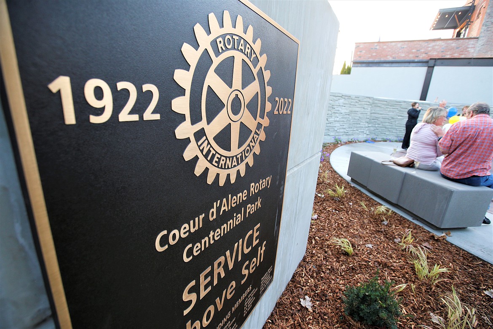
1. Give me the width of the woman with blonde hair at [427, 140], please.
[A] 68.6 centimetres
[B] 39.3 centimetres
B
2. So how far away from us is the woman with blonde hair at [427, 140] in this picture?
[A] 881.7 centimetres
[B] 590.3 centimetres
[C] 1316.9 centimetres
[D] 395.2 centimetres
D
